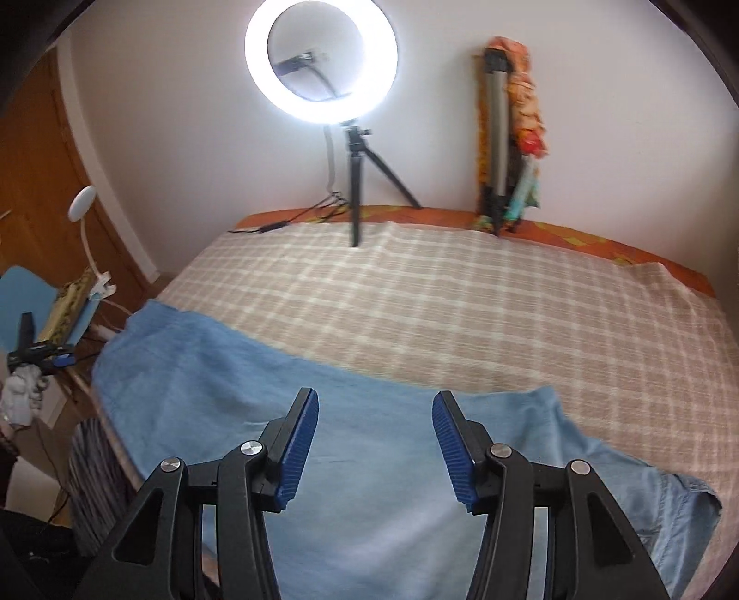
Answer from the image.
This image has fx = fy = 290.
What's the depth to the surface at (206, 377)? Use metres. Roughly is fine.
0.29

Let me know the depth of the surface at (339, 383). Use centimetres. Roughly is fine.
26

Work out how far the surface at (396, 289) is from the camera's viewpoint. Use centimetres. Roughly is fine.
36

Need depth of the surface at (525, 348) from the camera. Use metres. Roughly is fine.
0.26

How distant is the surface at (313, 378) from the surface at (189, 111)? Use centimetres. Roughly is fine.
76

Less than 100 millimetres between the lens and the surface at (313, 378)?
No.

